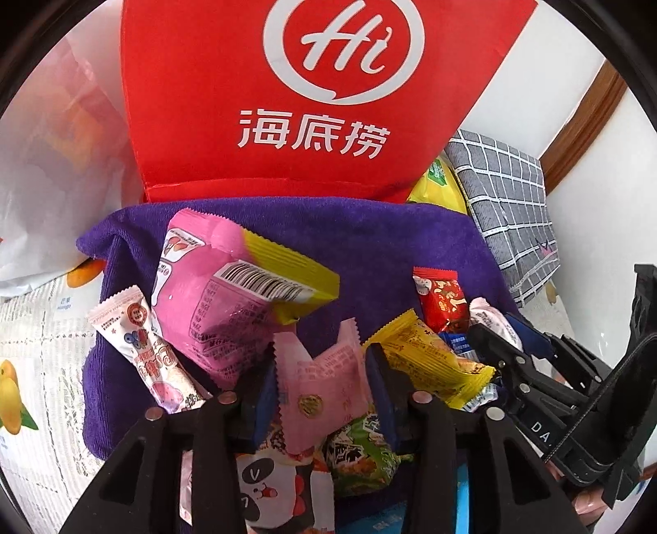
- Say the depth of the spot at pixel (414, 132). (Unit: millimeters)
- About 144 millimeters.
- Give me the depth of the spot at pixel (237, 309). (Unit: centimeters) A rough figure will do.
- About 9 centimeters.
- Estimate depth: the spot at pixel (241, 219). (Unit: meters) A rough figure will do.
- About 0.17 meters.
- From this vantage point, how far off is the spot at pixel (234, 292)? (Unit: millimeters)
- About 91 millimeters.
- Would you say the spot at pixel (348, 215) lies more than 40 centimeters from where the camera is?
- No.
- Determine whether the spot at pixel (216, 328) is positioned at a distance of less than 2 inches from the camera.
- No.
